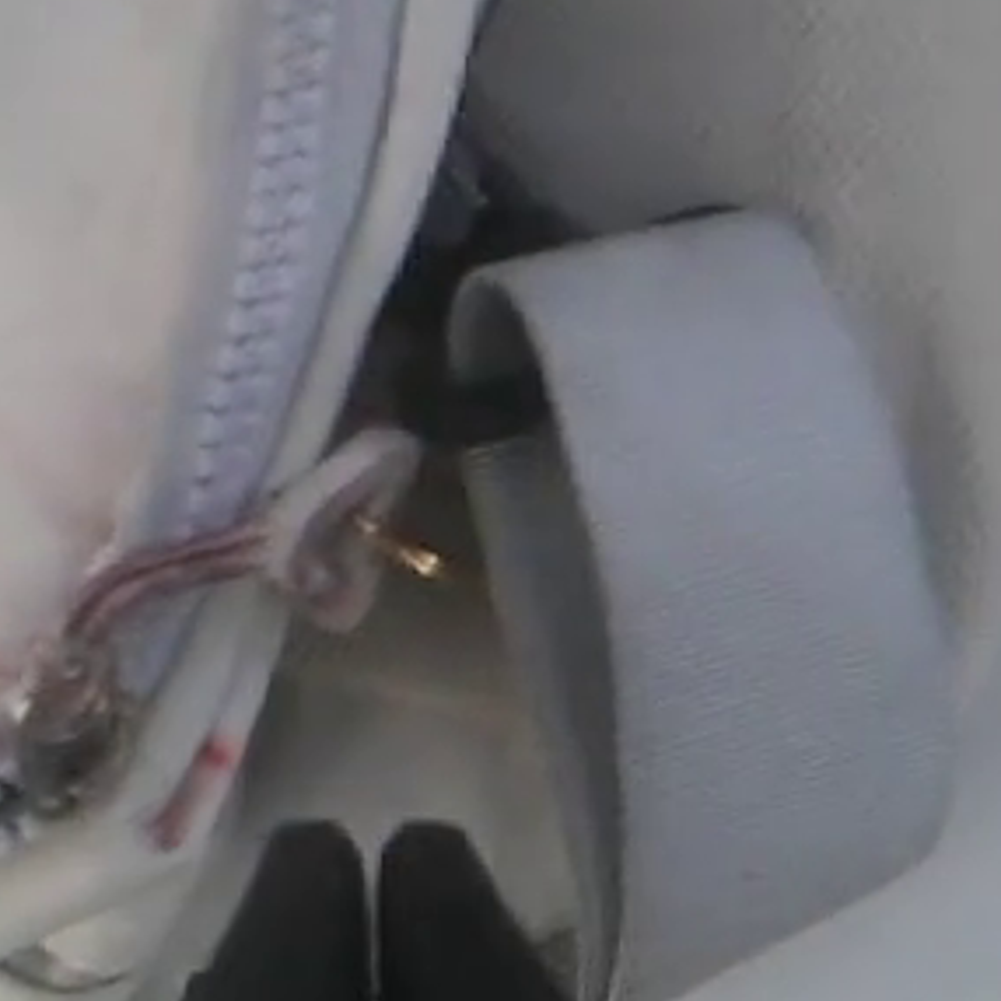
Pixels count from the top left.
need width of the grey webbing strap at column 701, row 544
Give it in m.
0.044

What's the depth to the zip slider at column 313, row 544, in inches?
7.0

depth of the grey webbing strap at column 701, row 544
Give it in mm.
174

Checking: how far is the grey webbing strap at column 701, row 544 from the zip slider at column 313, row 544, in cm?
3.9

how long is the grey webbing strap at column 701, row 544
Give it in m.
0.077

